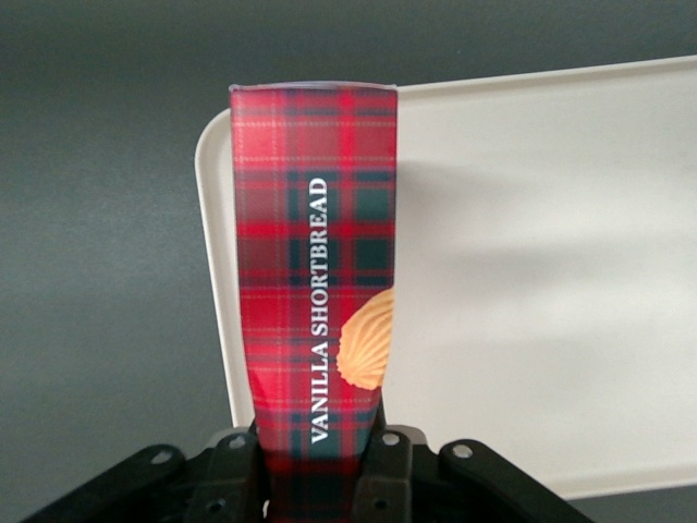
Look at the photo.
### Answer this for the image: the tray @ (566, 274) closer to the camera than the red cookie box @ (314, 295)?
no

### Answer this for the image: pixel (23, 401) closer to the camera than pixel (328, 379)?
no

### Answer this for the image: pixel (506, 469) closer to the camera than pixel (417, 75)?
yes

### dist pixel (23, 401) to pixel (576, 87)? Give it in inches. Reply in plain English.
Just about 15.6 in.

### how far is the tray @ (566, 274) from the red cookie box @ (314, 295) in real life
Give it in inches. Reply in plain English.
Somewhere around 8.6 in.

